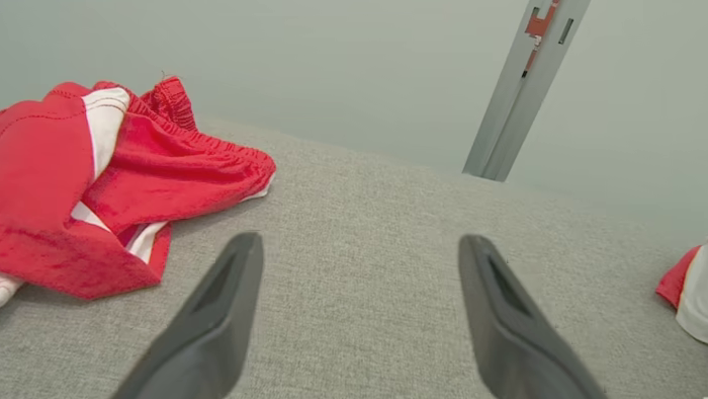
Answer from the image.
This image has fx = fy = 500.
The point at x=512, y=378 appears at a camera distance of 7.6 cm.
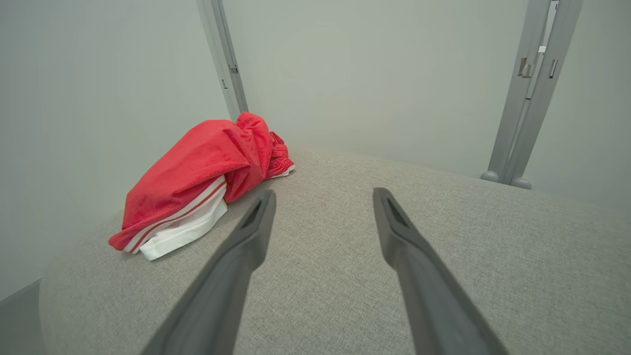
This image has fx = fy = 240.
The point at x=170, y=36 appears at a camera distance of 78.3 cm.
